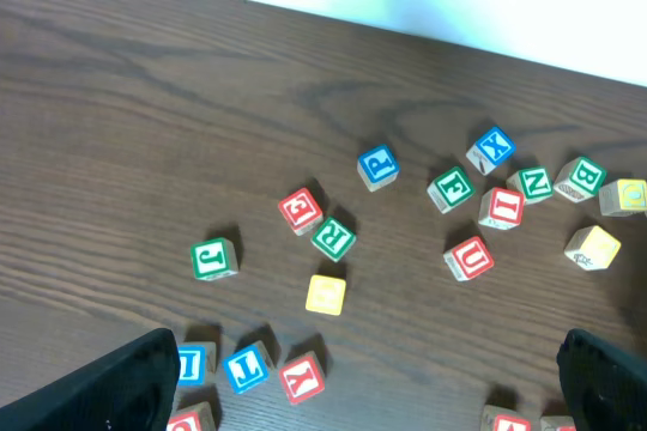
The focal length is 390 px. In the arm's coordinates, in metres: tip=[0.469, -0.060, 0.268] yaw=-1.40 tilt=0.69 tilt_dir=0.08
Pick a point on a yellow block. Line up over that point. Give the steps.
Yellow block: pixel (327, 286)
Going straight down, the gripper lands at: (340, 319)
Gap right in the image ≈ -0.012 m
Gap up in the image ≈ 0.027 m
Image right, in the arm's axes = (cos(yaw), sin(yaw)) = (cos(-1.40), sin(-1.40)) = (0.170, -0.985)
Image up, in the arm's axes = (-sin(yaw), cos(yaw)) = (0.985, 0.170)
Move = gap right × image right + gap up × image up = -0.012 × (0.170, -0.985) + 0.027 × (0.985, 0.170) = (0.025, 0.016) m
Goal = tip + move = (0.469, -0.060) + (0.025, 0.016) = (0.494, -0.044) m
Distance to move = √(0.025² + 0.016²) = 0.030 m
Lined up already (within 0.02 m)? 0.030 ≥ 0.02, so no
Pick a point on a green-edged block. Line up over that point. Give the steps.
Green-edged block: pixel (334, 238)
Going straight down, the gripper lands at: (340, 319)
Gap right in the image ≈ -0.007 m
Gap up in the image ≈ 0.069 m
Image right, in the arm's axes = (cos(yaw), sin(yaw)) = (cos(-1.40), sin(-1.40)) = (0.170, -0.985)
Image up, in the arm's axes = (-sin(yaw), cos(yaw)) = (0.985, 0.170)
Move = gap right × image right + gap up × image up = -0.007 × (0.170, -0.985) + 0.069 × (0.985, 0.170) = (0.067, 0.019) m
Goal = tip + move = (0.469, -0.060) + (0.067, 0.019) = (0.536, -0.041) m
Distance to move = √(0.067² + 0.019²) = 0.070 m
Lined up already (within 0.02 m)? 0.070 ≥ 0.02, so no
